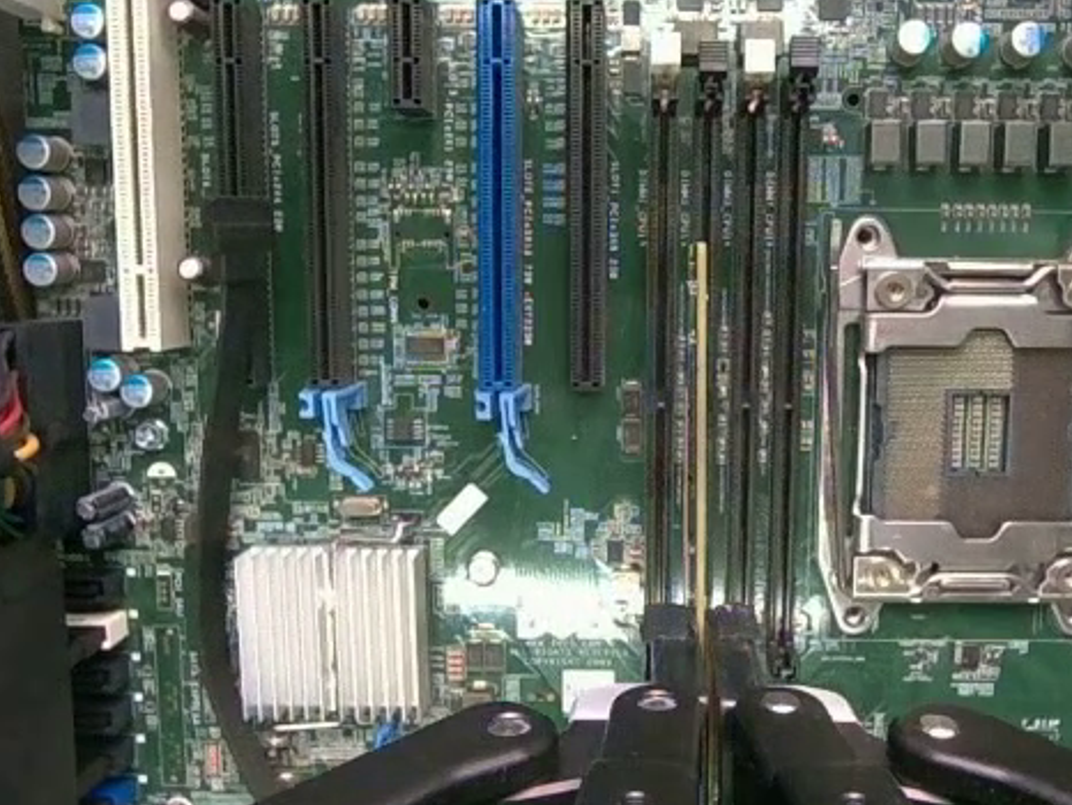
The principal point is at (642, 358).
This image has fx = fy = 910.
<question>Give the silver heatsink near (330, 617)'s coordinates in the camera frame, in cm, with axes x right, y down, z forward.</question>
<answer>(-7.6, 6.3, 22.0)</answer>
